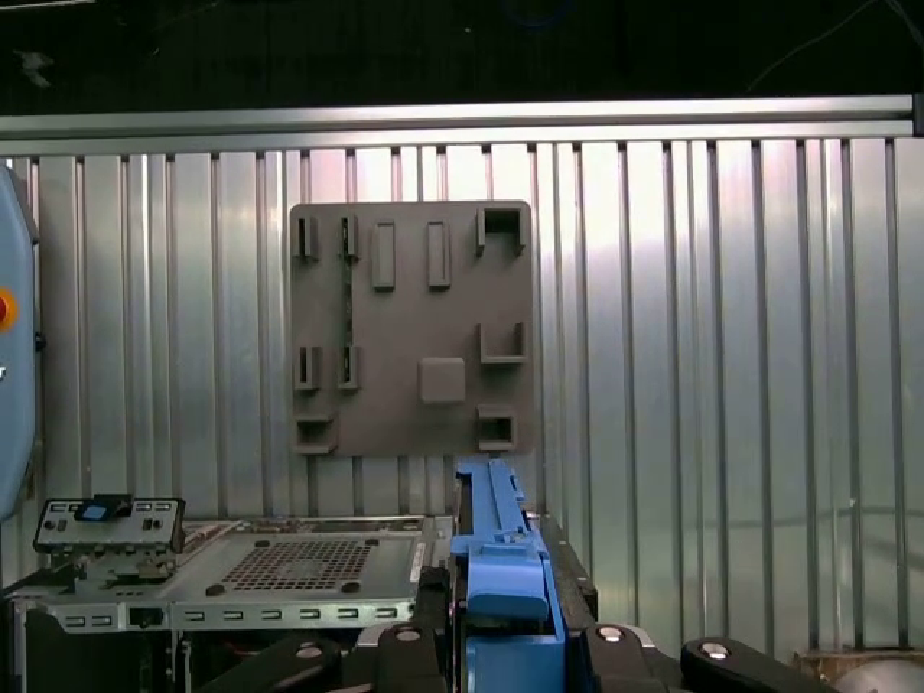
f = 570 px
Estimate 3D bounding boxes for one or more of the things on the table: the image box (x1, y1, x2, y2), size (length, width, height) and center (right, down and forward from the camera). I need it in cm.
- gray plastic fixture plate: [290, 201, 534, 456]; [21.3, 20.4, 14.7]; [-4.1, -1.6, 42.5] cm

